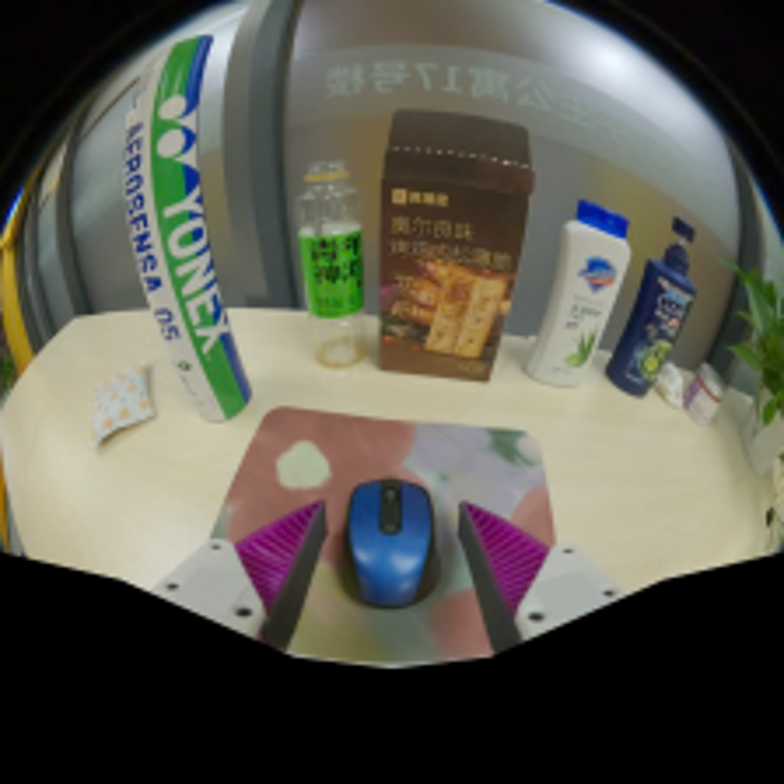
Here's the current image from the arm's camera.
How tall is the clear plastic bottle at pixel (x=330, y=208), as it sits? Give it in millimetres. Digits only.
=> 201
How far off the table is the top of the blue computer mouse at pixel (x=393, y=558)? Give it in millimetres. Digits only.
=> 41
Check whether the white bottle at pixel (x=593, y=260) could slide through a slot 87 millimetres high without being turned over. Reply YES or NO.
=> NO
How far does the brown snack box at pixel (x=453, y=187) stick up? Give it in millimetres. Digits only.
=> 237
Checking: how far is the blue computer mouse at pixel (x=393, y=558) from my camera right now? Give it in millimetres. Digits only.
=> 148
